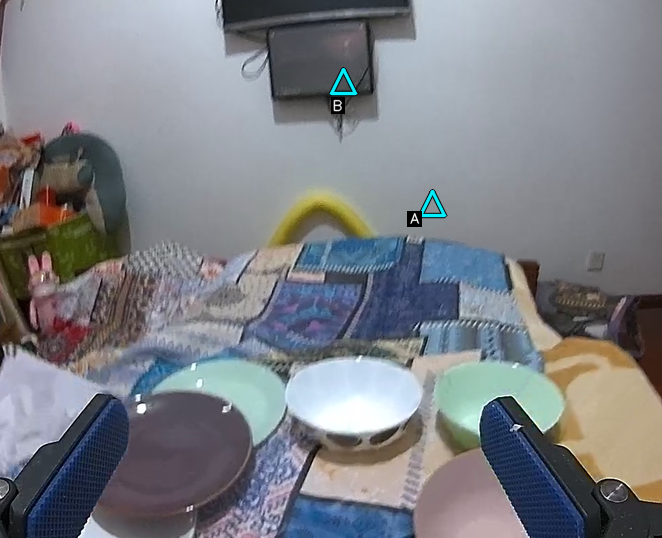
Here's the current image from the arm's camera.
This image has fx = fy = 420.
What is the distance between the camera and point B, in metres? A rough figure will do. 1.47 m
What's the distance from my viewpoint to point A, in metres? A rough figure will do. 1.68 m
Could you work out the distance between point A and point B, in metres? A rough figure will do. 0.60 m
